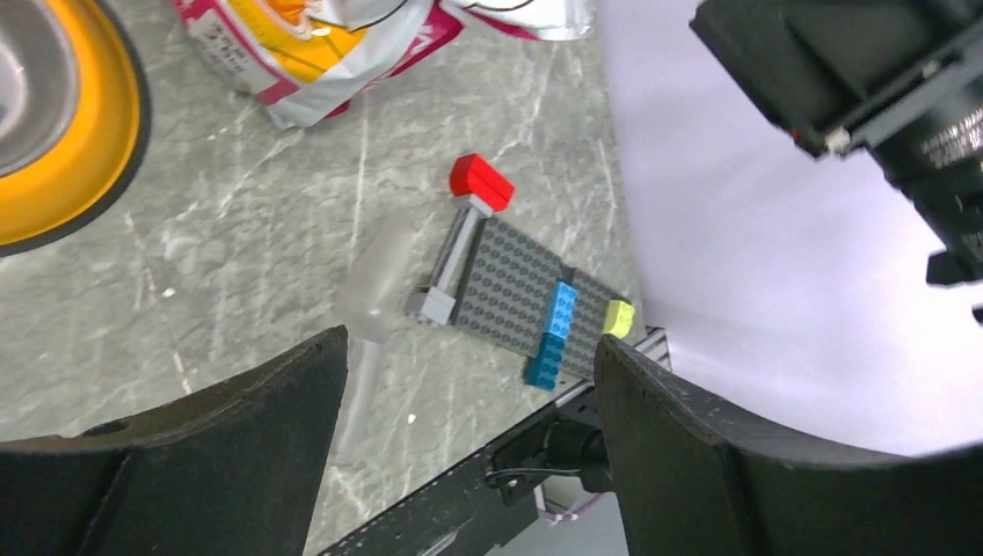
Query: Must the jaws be moved left so they line up with the yellow double bowl seen at (73, 86)?
Result: Yes.
